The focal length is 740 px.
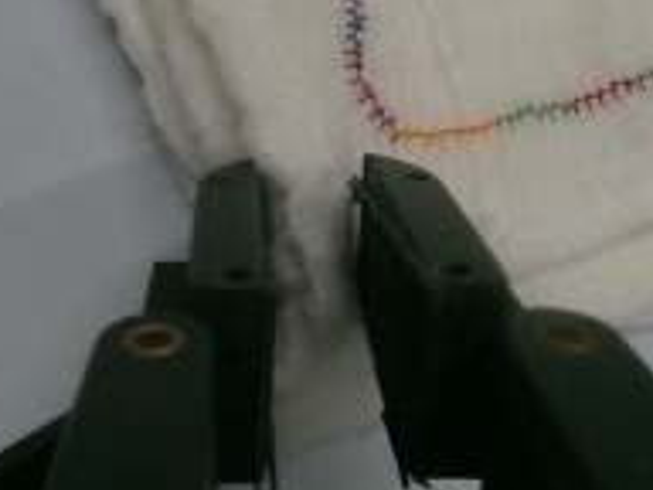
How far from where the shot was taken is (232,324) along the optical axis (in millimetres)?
73

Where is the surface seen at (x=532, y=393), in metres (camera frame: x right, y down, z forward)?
(0.017, 0.012, 0.066)

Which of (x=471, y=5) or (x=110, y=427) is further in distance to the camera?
(x=471, y=5)

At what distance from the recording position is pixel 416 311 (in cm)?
7.7

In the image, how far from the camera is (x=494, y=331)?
0.07 meters

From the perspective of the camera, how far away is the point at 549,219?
11.0 cm

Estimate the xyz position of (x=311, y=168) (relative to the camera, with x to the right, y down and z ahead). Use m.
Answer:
(-0.002, -0.010, 0.096)

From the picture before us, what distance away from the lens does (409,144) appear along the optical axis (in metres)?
0.10

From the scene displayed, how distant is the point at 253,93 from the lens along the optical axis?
0.317 feet

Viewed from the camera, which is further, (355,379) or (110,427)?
(355,379)

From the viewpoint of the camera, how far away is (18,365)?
0.10 m

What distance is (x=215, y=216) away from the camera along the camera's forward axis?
0.08 m

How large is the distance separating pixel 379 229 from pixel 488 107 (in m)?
0.04

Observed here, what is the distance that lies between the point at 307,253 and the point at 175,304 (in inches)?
0.87

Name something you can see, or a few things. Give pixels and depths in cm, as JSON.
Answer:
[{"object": "folded cloth", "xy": [539, 28], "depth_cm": 12.2}]

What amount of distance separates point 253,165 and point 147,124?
3.2 centimetres

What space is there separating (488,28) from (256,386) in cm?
7.2
